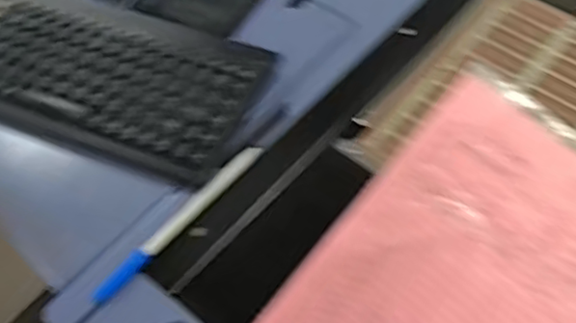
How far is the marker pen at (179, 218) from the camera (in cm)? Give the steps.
Edge pixels: (92, 303), (257, 147)
Physical size parallel to the image plane ~ 18.0 cm
Apparent size = sqrt((257 - 92)**2 + (303 - 147)**2) = 227 px
Focal length ~ 650 px
Distance = focal length * physical size / apparent size = 650 * 18.0 / 227 = 51.5 cm
